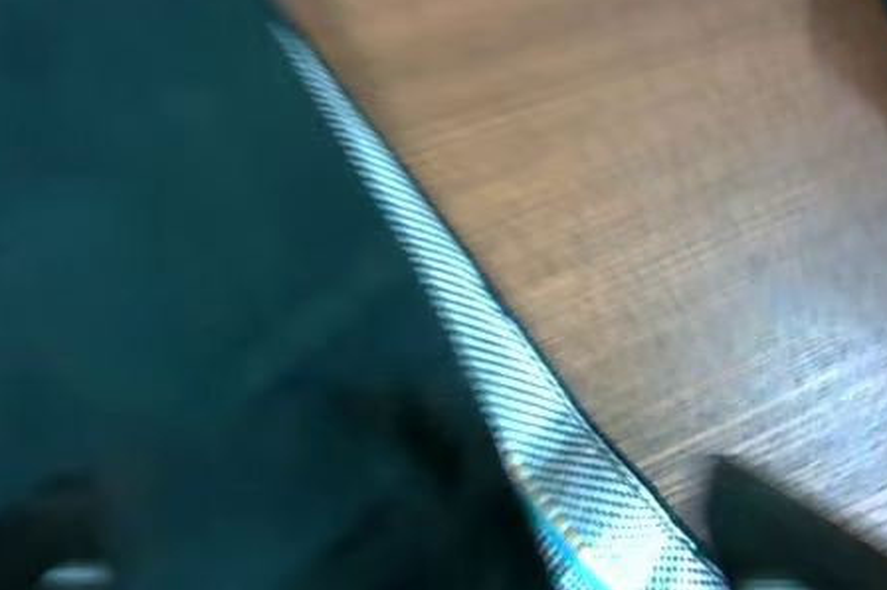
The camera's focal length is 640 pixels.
Q1. Tell me the sideways distance I'd have to cover to line up with the dark fabric at (117, 309). A rough figure will do. Reply in plain English.
A1. The left/right gap between the gripper fingers and the dark fabric at (117, 309) measures 7 cm to the left.

Q2. fingertips to the dark fabric at (117, 309), forward component along the gripper's axis only? A rough figure will do. Reply in plain English.
A2. Measured along the approach axis, the fingertips are short of the dark fabric at (117, 309) by 5 cm.

